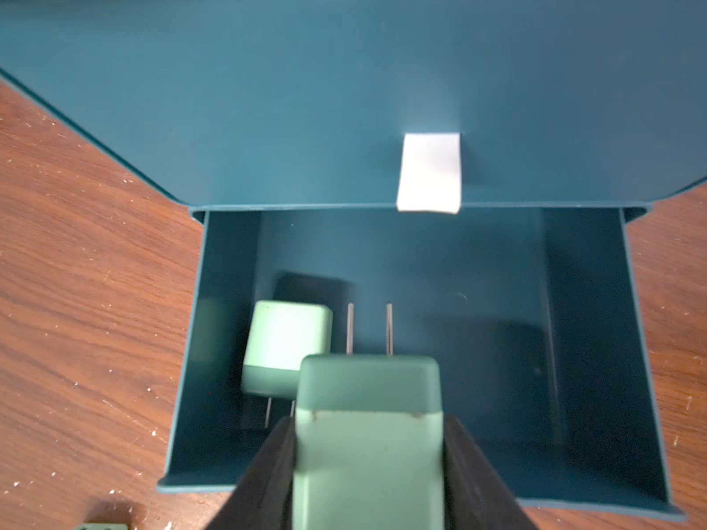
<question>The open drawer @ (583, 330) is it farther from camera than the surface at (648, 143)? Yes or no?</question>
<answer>yes</answer>
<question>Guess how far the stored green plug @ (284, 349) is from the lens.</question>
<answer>15.3 cm</answer>
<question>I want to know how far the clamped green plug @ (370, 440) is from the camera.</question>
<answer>7.5 cm</answer>
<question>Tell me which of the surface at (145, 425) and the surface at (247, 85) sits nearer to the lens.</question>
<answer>the surface at (247, 85)</answer>
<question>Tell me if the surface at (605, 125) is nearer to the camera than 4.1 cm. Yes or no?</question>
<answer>no</answer>
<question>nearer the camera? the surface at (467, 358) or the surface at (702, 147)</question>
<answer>the surface at (702, 147)</answer>
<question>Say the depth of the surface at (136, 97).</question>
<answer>7.1 cm</answer>
